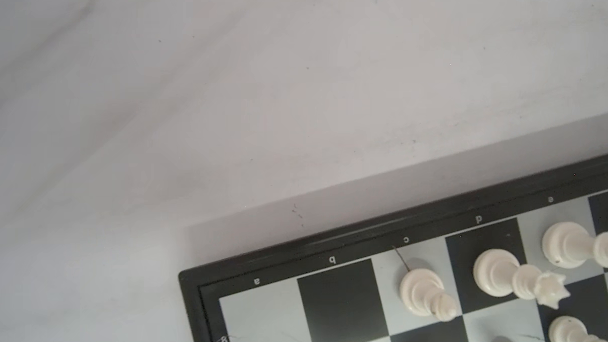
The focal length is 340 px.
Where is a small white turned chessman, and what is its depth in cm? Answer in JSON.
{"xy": [501, 277], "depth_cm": 14.6}
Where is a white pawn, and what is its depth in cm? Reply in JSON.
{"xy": [572, 340], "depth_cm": 15.3}
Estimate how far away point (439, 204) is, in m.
0.16
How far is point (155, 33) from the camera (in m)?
0.17
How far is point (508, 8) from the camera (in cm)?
17.9
